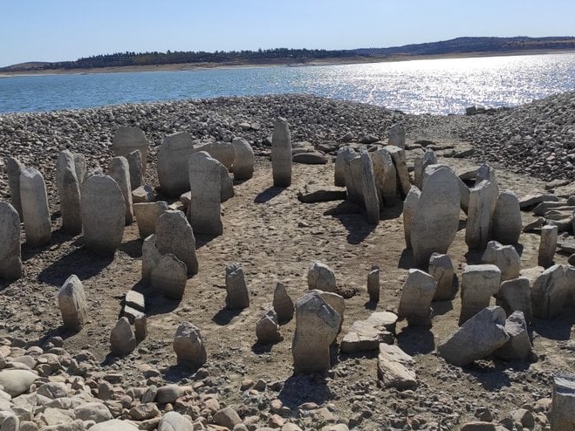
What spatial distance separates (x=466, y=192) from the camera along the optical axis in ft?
33.3

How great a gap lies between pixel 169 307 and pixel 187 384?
183 centimetres

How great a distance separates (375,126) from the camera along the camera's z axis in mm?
20433

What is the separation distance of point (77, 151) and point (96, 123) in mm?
2811

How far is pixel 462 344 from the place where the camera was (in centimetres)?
567

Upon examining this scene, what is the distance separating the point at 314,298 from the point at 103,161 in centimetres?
1069

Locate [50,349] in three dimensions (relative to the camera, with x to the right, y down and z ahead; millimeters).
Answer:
(-2265, 1278, 6202)

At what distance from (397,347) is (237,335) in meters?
1.57

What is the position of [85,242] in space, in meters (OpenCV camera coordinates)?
(-2.77, 0.37, 8.95)

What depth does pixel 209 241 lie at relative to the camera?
9495mm

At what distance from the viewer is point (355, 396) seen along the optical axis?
5.19m

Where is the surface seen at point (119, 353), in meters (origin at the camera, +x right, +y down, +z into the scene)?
(-1.59, 1.30, 6.14)

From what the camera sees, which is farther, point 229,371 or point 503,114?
point 503,114

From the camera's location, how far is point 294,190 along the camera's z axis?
40.6ft

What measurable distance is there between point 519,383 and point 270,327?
2212mm

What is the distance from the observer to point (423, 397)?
16.8 ft

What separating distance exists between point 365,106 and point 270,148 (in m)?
8.48

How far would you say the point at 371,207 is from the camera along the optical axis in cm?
1007

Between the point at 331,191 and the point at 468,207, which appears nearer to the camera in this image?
the point at 468,207

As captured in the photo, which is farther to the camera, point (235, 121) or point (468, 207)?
point (235, 121)

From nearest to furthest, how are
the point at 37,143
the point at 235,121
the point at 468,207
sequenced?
1. the point at 468,207
2. the point at 37,143
3. the point at 235,121

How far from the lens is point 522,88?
5677 centimetres

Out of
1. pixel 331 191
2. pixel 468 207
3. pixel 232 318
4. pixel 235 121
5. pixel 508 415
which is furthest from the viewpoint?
pixel 235 121
